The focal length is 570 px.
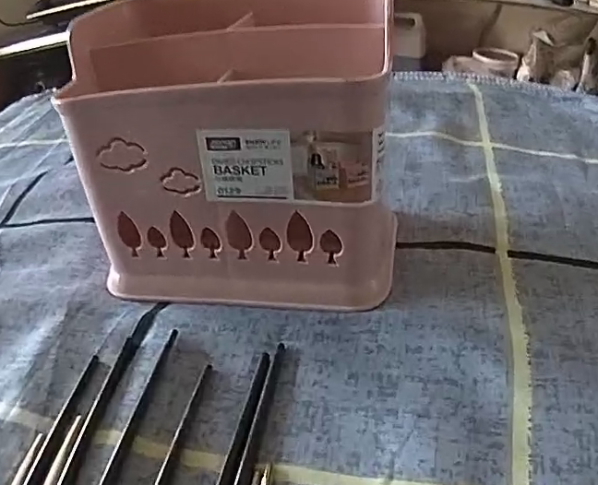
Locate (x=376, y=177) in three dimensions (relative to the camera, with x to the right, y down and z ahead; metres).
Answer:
(0.032, -0.028, 0.235)

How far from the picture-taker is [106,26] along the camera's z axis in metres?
0.276

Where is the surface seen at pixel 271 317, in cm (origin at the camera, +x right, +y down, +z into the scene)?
(-1.2, 3.4, 25.9)

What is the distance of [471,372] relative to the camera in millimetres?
220

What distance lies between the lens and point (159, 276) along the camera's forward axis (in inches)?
11.02

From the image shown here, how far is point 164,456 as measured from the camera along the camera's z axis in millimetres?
196

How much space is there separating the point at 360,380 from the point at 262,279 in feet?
0.241

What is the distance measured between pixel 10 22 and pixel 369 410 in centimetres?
177.6

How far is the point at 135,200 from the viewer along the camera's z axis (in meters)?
0.258

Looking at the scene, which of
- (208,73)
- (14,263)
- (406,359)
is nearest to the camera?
(406,359)

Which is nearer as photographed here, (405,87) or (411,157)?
(411,157)

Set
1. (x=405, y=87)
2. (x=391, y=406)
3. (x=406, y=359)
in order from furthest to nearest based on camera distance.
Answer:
(x=405, y=87), (x=406, y=359), (x=391, y=406)

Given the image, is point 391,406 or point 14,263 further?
point 14,263

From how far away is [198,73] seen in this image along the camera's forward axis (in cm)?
26.3

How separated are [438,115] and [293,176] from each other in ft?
0.898

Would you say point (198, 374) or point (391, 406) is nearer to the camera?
point (391, 406)

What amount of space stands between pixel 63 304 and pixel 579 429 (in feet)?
0.812

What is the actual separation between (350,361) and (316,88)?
11.1cm

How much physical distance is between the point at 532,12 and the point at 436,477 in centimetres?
152.4

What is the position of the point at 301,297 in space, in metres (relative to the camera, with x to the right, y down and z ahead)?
(0.001, 0.026, 0.267)

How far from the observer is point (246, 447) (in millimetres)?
197

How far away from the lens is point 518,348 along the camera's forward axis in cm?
22.8

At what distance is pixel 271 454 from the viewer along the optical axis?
19.4 centimetres
